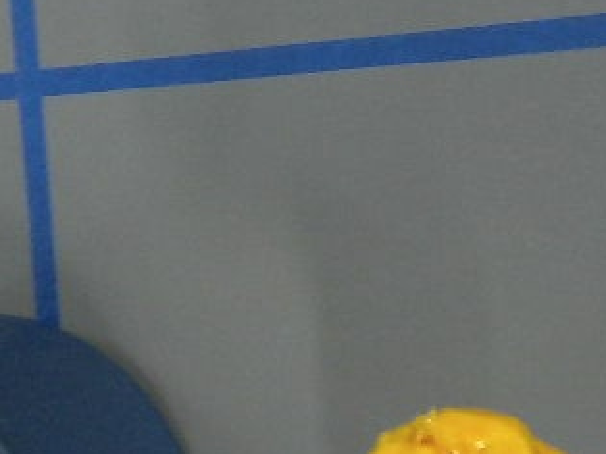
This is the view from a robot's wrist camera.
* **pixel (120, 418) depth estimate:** 30.0 cm.
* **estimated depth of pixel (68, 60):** 33.1 cm.
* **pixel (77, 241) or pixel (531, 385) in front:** Pixel (531, 385).
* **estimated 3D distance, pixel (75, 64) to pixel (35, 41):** 1.9 cm.
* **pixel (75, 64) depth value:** 33.1 cm.
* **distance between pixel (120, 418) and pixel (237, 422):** 4.2 cm.
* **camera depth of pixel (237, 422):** 31.9 cm.
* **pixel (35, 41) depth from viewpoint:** 33.6 cm.
